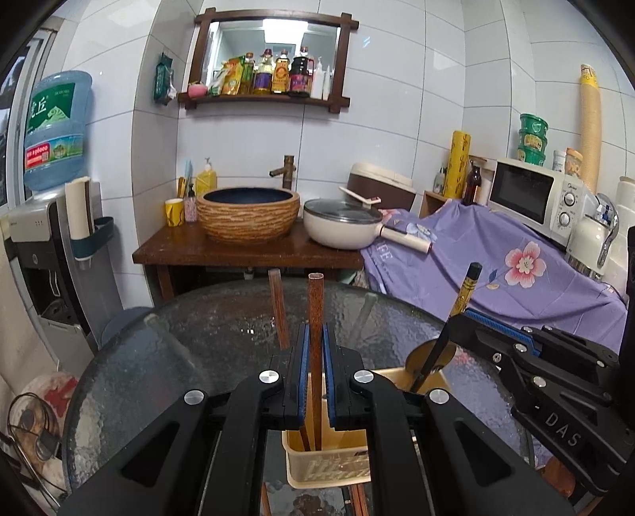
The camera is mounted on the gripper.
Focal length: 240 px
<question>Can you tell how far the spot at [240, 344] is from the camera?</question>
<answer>~40.4 centimeters</answer>
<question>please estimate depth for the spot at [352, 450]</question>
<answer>~12.6 centimeters</answer>
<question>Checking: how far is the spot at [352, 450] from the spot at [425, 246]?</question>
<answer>~70.9 centimeters</answer>
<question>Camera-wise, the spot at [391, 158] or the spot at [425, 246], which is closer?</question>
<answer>The spot at [425, 246]</answer>
